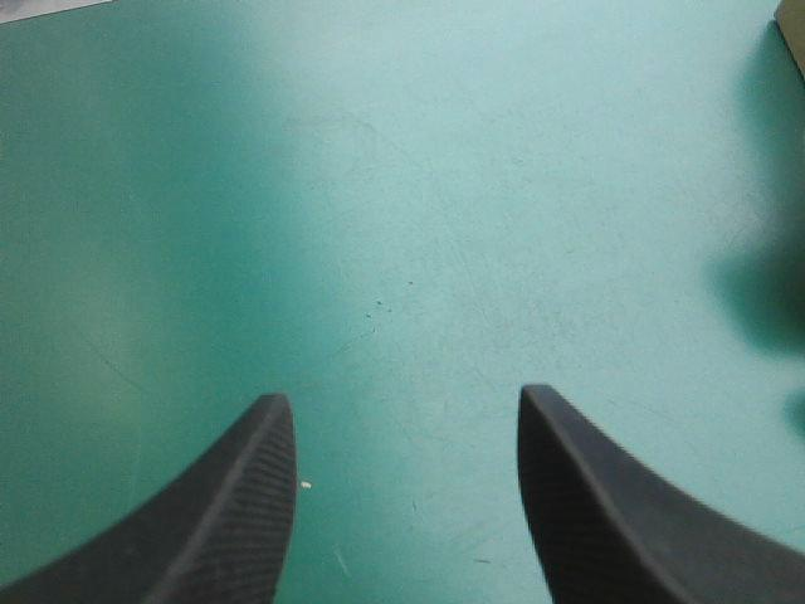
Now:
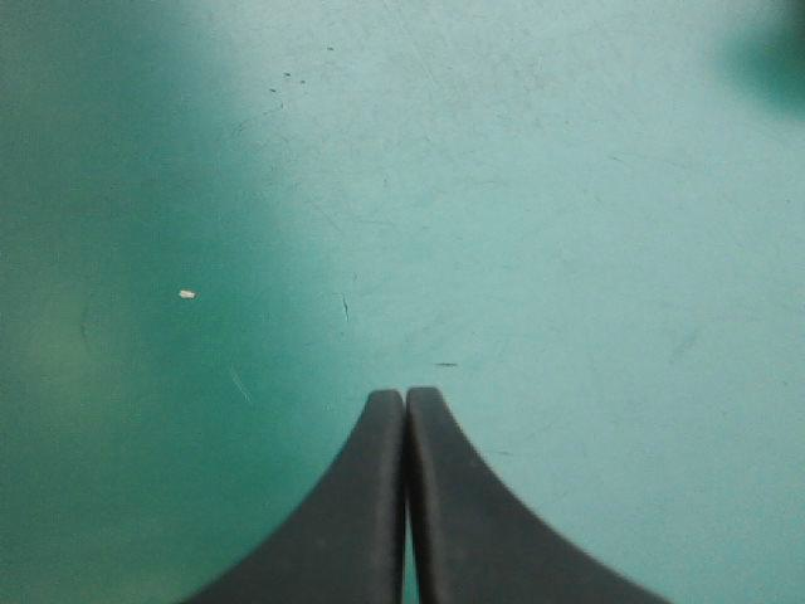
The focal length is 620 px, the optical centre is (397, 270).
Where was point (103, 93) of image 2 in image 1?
[247, 308]
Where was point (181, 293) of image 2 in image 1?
[302, 484]
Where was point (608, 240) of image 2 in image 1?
hidden
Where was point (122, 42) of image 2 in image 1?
[260, 263]
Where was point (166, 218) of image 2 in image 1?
[291, 419]
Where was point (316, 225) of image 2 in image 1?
[395, 436]
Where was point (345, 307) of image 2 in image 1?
[413, 506]
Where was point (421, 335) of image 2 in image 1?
[466, 535]
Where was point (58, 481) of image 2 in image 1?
out of view
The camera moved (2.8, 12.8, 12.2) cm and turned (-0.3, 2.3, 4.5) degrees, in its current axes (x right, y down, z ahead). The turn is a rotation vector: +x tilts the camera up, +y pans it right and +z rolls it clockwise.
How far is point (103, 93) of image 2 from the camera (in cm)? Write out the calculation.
Same point in image 1: (247, 308)
Lens distortion: small
Without the rotation = (247, 308) rotated by (0.3, -2.3, -4.5) degrees = (224, 318)
Shift in y = 318 - 93 = 225 px
Pixels from centre = 318 - 270 = 48 px
Depth = (focal length · move down - pixels from centre · move ahead) / shift = (620 · 12.8 - 48 · 12.2) / 225 = (7936 - 585.6) / 225 = 7350.4 / 225 = 32.7 cm
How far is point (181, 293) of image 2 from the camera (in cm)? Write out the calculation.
Same point in image 1: (302, 484)
Lens distortion: small
Without the rotation = (302, 484) rotated by (0.3, -2.3, -4.5) degrees = (294, 490)
Shift in y = 490 - 293 = 197 px
Pixels from centre = 490 - 270 = 220 px
Depth = (focal length · move down - pixels from centre · move ahead) / shift = (620 · 12.8 - 220 · 12.2) / 197 = (7936 - 2684) / 197 = 5252 / 197 = 26.7 cm
